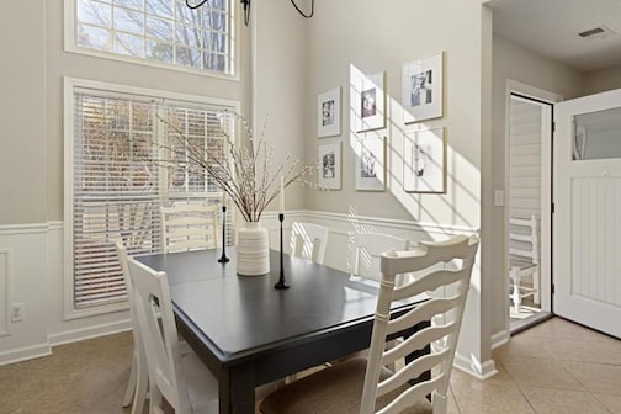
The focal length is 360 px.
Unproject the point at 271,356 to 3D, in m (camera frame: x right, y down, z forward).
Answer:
(-0.12, 0.47, 1.17)

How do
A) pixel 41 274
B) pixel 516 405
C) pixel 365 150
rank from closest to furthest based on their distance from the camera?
pixel 516 405, pixel 41 274, pixel 365 150

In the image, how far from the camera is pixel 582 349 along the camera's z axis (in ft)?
9.75

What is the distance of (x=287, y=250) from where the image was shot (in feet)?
11.9

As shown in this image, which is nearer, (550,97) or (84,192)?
(84,192)

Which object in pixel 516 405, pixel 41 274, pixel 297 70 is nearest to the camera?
pixel 516 405

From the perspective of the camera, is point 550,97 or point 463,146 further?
point 550,97

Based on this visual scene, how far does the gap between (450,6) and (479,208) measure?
56.7 inches

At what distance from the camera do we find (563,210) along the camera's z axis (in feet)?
11.6

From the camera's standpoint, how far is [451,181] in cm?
263

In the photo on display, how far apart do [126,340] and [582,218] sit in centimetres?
412

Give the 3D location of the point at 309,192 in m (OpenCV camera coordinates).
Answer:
(-0.01, -0.17, 4.17)

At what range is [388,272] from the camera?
3.05 ft

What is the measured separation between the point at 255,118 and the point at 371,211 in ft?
5.08

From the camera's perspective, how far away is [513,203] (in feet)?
15.0

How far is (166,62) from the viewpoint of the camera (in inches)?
130

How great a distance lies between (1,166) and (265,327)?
248 cm

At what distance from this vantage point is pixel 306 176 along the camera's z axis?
4127mm

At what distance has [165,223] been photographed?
9.13 feet

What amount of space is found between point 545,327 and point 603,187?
1324mm

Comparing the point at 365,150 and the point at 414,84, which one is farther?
the point at 365,150

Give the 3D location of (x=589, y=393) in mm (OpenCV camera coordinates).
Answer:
(1701, 1135, 2346)

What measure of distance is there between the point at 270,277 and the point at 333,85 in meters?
2.47
